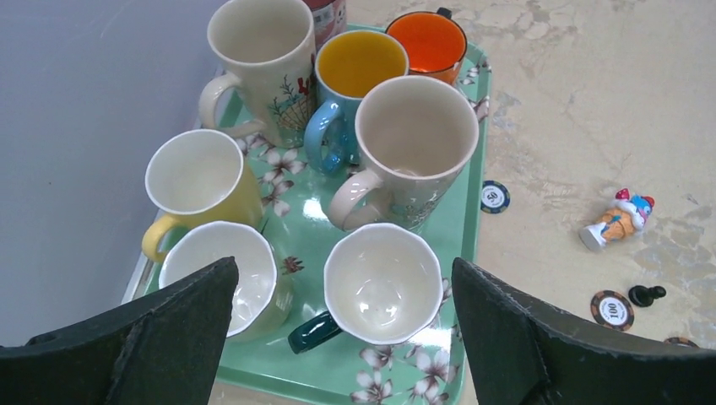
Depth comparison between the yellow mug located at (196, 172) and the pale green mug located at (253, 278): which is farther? The yellow mug.
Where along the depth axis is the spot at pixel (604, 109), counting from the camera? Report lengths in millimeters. 451 mm.
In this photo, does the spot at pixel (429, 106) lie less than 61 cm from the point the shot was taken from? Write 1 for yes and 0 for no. 1
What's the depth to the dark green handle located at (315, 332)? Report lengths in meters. 0.271 m.
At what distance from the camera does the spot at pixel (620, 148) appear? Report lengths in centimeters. 42.8 cm.
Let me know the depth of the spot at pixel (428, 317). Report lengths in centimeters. 24.3 cm.
